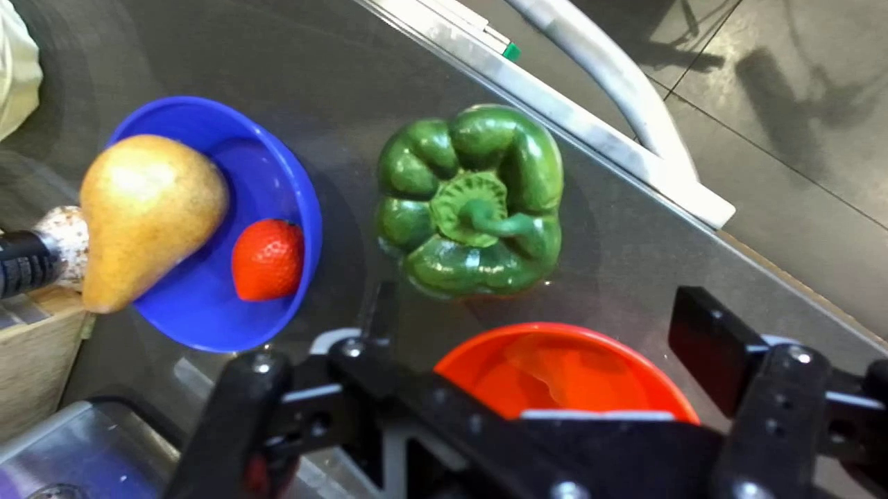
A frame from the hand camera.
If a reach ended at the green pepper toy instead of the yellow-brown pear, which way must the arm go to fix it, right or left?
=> left
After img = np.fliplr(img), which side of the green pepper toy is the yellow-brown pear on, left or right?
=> right
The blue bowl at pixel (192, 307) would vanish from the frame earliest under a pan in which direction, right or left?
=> right
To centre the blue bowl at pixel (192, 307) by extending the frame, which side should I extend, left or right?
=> left
